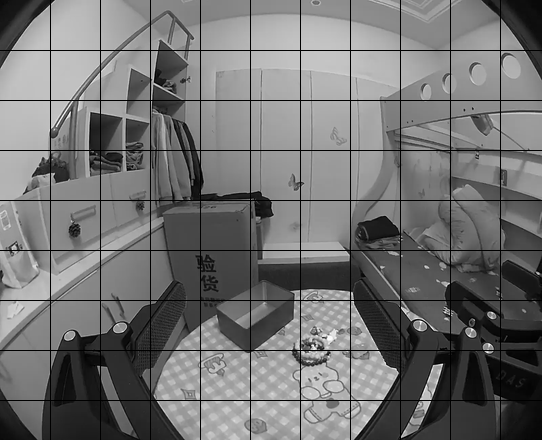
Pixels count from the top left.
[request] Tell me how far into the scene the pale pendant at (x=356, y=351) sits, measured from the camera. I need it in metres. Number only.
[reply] 0.32
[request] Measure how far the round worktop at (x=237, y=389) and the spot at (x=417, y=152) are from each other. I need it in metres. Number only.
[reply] 2.09
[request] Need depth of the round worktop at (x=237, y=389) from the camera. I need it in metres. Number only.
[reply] 0.26
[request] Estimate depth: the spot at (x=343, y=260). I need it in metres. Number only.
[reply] 1.44
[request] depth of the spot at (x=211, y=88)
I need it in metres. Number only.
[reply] 1.36
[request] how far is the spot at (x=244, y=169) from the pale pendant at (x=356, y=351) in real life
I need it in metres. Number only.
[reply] 1.50
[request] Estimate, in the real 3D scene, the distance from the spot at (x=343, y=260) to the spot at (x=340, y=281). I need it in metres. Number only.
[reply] 0.15
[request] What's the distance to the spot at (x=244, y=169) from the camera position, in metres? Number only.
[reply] 1.61
